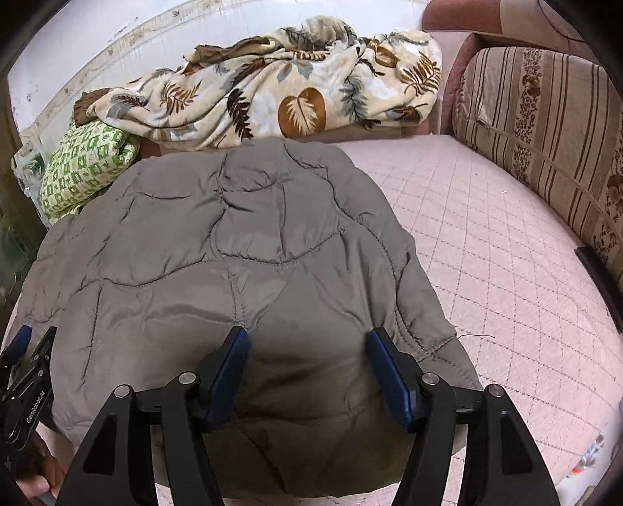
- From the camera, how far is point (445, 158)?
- Depth: 0.394 metres.
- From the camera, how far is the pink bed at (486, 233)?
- Depth: 0.241 metres.
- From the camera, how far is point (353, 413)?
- Depth: 0.084 metres.
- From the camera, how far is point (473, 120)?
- Depth: 0.393 metres.
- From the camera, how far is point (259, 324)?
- Depth: 0.112 metres.
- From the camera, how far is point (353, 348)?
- Depth: 0.101 metres.
